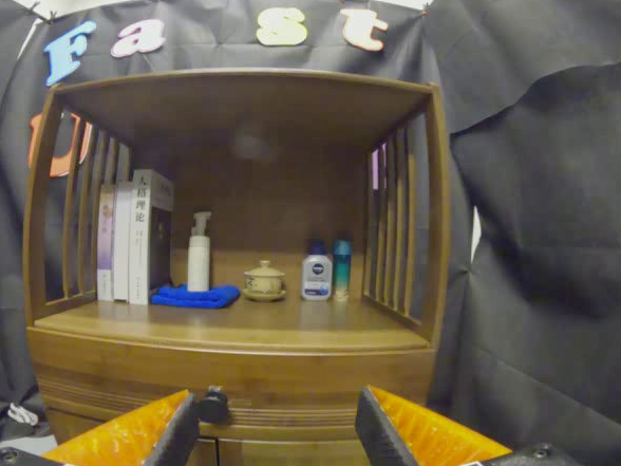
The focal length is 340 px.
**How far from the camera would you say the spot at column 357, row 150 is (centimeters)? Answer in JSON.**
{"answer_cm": 72.7}

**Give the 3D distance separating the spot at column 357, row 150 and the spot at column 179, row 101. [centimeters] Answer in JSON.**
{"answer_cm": 40.5}

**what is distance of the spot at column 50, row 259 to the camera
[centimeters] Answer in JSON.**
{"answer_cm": 86.0}

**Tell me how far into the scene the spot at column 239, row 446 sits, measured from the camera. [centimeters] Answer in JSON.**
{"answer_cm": 34.5}

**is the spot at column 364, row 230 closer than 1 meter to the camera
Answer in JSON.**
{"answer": true}

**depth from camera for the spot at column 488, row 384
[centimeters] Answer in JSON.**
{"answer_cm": 77.5}

